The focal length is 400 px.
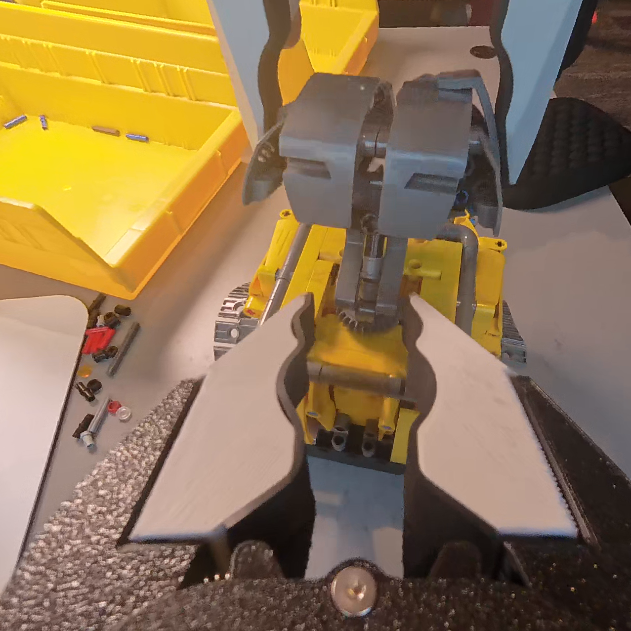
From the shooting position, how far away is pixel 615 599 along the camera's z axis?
47 millimetres

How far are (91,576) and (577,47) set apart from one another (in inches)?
47.76

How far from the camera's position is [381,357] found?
0.512ft

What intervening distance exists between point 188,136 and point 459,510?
1.468 ft

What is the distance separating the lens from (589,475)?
64 mm

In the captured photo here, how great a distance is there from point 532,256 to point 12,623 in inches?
14.13

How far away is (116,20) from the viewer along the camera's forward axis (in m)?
0.38

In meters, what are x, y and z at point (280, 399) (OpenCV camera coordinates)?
(-0.007, 0.019, 0.090)

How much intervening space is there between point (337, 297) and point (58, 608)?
11.5 cm

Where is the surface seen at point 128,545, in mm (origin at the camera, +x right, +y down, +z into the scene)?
(-28, 36, 63)

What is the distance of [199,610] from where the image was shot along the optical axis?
1.97 inches

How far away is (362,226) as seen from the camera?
14.0 cm

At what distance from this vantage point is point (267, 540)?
2.69 inches

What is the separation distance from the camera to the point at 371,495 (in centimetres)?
22.8

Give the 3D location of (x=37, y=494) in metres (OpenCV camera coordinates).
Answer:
(-0.159, 0.106, 0.251)

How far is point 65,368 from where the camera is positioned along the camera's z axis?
0.986 ft
